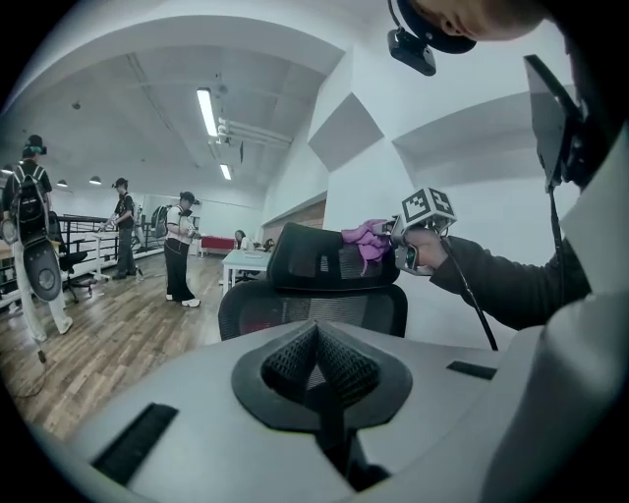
**Question:** At which pixel can you see a chair, and how far away, in mm?
**Answer:** x=315, y=308, 344 mm

